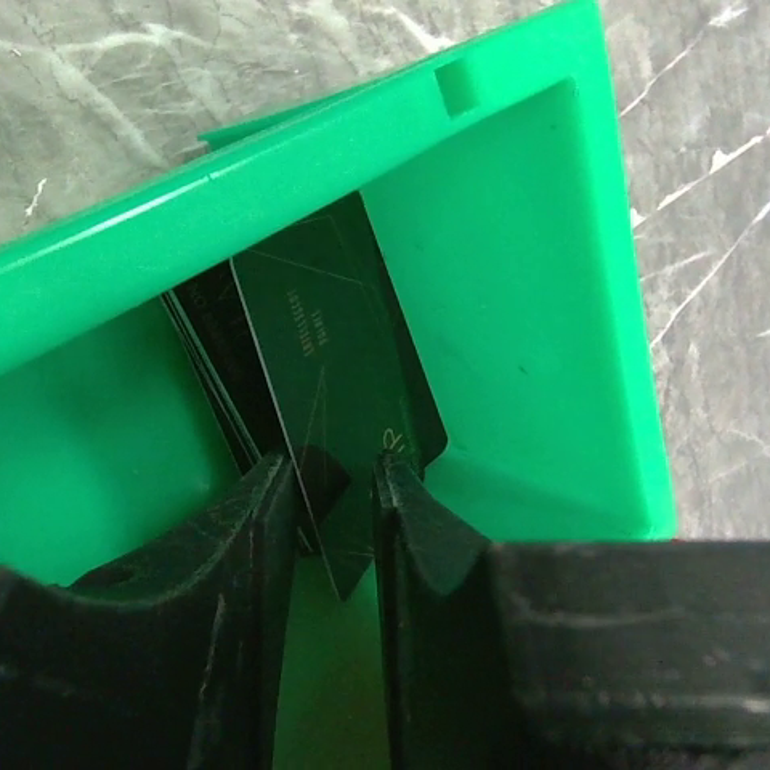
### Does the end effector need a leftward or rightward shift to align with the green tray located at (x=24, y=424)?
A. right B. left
B.

